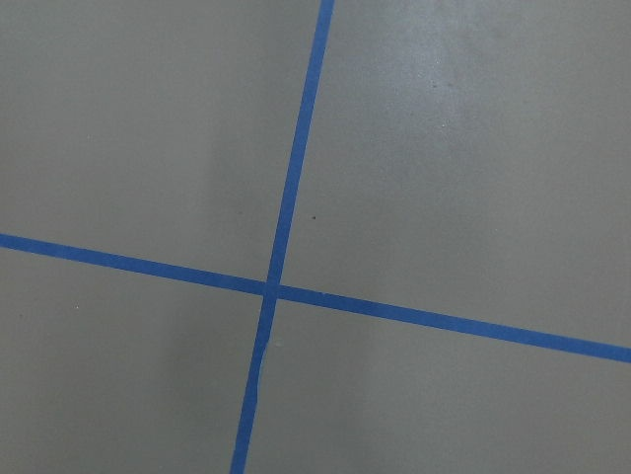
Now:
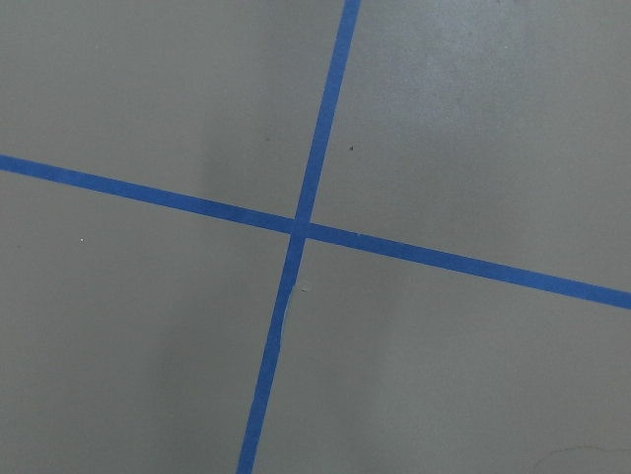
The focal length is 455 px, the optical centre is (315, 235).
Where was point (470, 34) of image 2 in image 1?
[412, 115]
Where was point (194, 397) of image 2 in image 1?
[181, 448]
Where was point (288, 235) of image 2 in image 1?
[261, 297]
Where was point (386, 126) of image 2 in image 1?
[344, 197]
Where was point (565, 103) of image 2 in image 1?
[498, 171]
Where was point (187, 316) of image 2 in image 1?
[173, 374]
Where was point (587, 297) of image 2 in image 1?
[528, 342]
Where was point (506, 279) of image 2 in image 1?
[456, 329]
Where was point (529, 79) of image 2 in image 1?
[466, 152]
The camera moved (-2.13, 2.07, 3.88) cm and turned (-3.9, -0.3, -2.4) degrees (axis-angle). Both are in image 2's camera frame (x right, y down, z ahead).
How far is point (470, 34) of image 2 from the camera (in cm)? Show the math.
Match in image 1: (412, 115)
Lens distortion: small
Corrected for the turn = (412, 115) rotated by (3.9, 0.3, 2.4) degrees = (422, 85)
Shift in y = 85 − 34 = 51 px
Pixels from centre = 85 − 235 = -150 px
Depth = (focal length × move down − pixels from centre × move ahead) ÷ shift = (455 × 2.07 − (-150) × 3.88) ÷ 51 = (941.85 − (-582)) ÷ 51 = 1523.85 ÷ 51 = 29.9 cm
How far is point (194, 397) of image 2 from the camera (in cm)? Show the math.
Match in image 1: (181, 448)
Lens distortion: small
Corrected for the turn = (181, 448) rotated by (3.9, 0.3, 2.4) degrees = (179, 406)
Shift in x = 179 − 194 = -15 px
Pixels from centre = 179 − 315 = -136 px
Depth = (focal length × move right − pixels from centre × move ahead) ÷ shift = (455 × (-2.13) − (-136) × 3.88) ÷ (-15) = (-969.15 − (-527.68)) ÷ (-15) = -441.47 ÷ (-15) = 29.4 cm
